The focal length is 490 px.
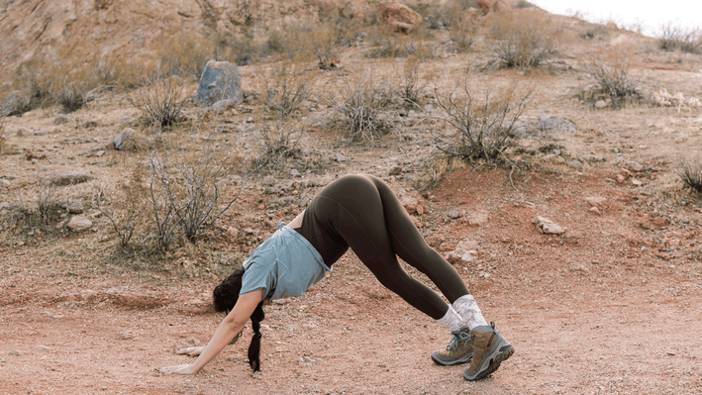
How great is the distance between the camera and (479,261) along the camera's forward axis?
417 cm

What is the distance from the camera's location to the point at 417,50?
35.6ft

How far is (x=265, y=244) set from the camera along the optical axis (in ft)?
7.71

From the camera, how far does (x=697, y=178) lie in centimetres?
475

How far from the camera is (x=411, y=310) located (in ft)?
12.1

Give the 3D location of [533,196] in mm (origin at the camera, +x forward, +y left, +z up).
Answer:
(4874, -1807, 10)

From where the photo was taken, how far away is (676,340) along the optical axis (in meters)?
2.63

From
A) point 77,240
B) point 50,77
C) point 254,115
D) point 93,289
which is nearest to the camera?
point 93,289

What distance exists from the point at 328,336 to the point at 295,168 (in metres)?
2.72

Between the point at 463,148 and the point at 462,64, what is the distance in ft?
17.1

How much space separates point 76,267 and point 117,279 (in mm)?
402

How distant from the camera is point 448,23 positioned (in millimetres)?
14636

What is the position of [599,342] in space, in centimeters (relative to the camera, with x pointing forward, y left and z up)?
(273, -138, -80)

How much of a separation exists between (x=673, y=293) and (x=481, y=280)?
1360 millimetres

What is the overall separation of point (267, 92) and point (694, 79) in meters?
7.74

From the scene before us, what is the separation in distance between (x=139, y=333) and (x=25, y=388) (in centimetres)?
117

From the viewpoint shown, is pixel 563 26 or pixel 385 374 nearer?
pixel 385 374

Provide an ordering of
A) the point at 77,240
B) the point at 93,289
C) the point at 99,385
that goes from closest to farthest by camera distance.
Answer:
1. the point at 99,385
2. the point at 93,289
3. the point at 77,240

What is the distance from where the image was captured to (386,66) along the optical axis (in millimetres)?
9549

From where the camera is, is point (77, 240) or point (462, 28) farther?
point (462, 28)

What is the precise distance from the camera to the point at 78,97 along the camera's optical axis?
9089 millimetres

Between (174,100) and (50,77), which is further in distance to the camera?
(50,77)

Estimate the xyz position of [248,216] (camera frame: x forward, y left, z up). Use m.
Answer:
(4.72, 0.98, -0.18)
